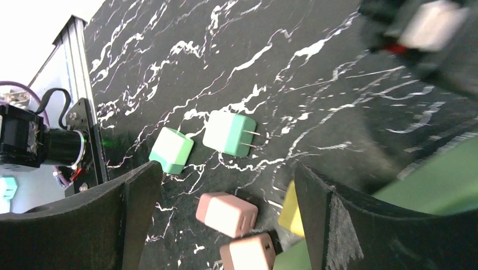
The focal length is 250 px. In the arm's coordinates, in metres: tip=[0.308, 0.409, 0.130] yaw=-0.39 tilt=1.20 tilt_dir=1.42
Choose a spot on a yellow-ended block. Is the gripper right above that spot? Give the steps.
Yellow-ended block: at (289, 220)
Spot straight below the gripper: (285, 178)
Error right in the image ≈ 0.010 m
Error up in the image ≈ -0.036 m
Image right, in the arm's axes = (cos(yaw), sin(yaw)) = (cos(-0.39), sin(-0.39)) = (0.925, -0.380)
Image up, in the arm's axes = (-sin(yaw), cos(yaw)) = (0.380, 0.925)
Move = error right × image right + error up × image up = 0.010 × (0.925, -0.380) + (-0.036) × (0.380, 0.925) = (-0.004, -0.037) m
New position = tip + move = (0.308, 0.409) + (-0.004, -0.037) = (0.304, 0.372) m
Length of the move = √((-0.004)² + (-0.037)²) = 0.037 m
Lined up (within 0.02 m)? 0.037 ≥ 0.02, so no
